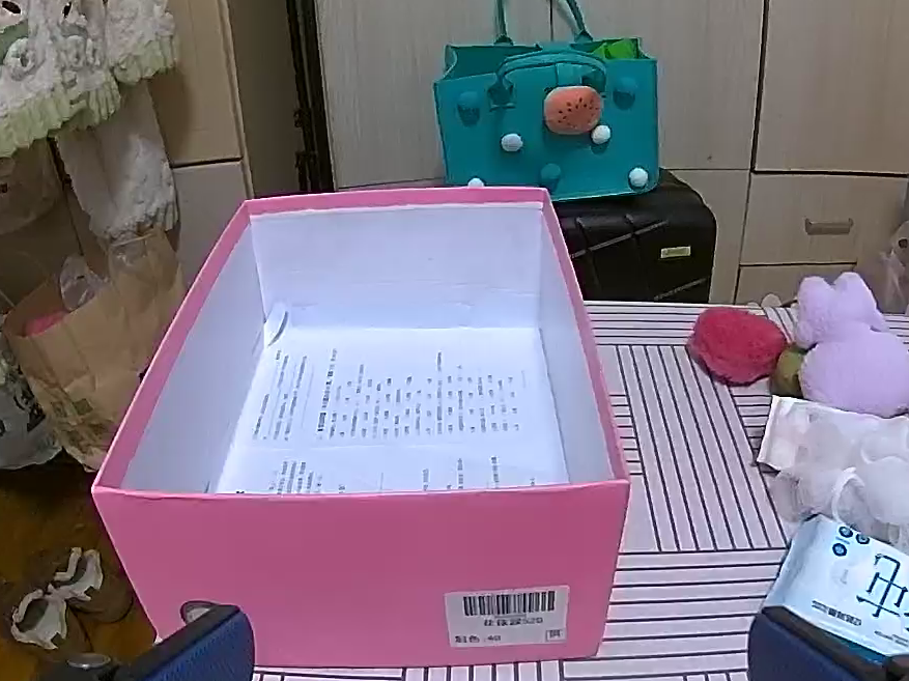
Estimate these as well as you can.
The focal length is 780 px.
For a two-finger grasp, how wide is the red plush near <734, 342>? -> 61 mm or so.
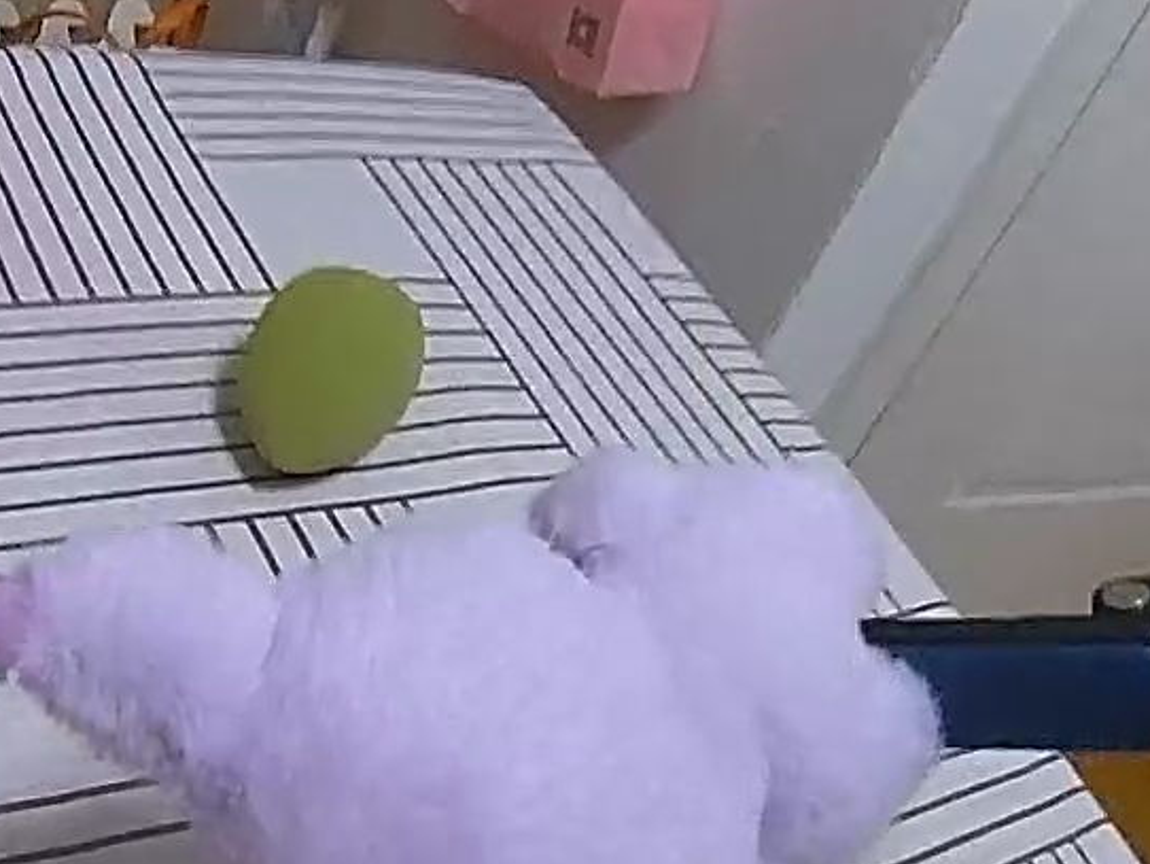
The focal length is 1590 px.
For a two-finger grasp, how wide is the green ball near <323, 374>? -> 38 mm or so.
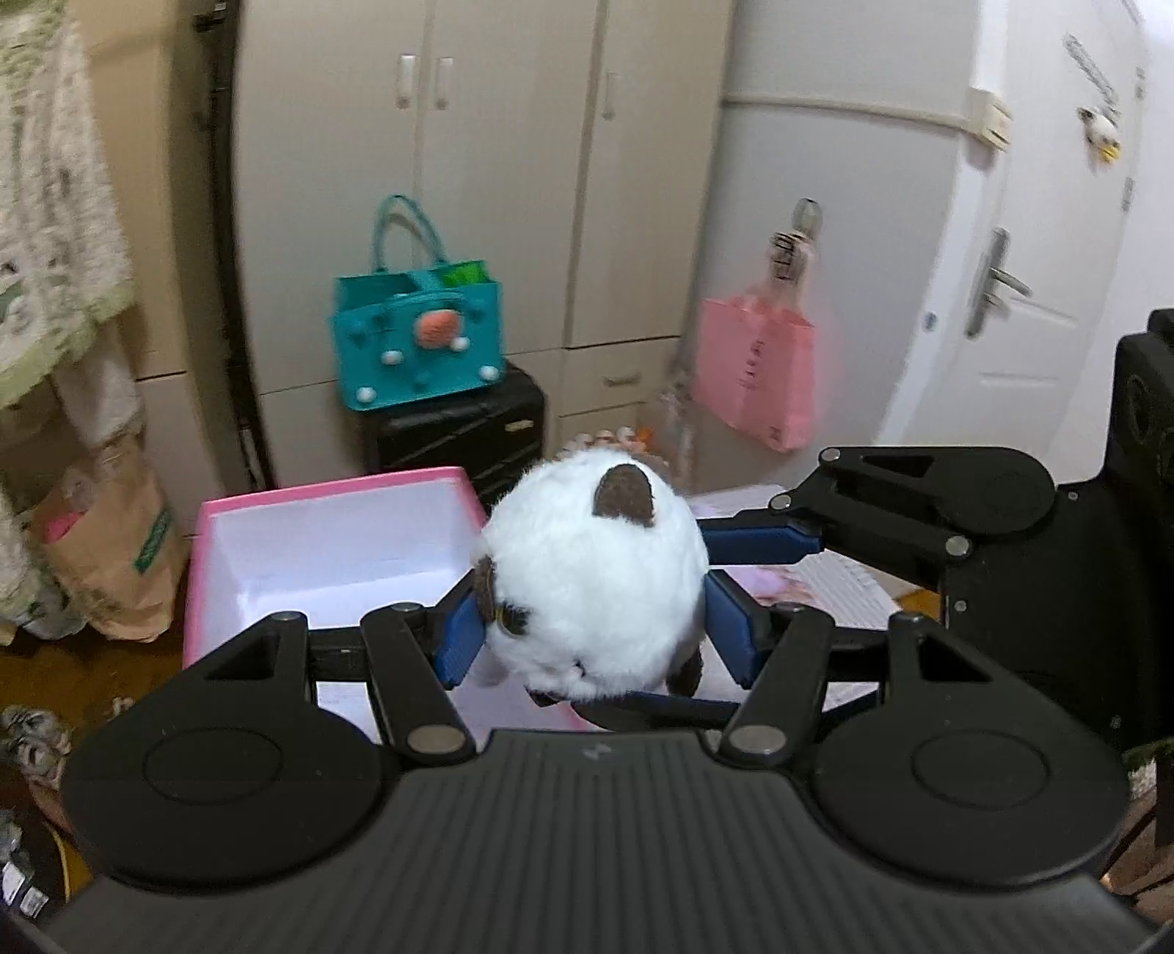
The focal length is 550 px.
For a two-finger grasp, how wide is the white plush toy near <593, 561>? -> 61 mm or so.
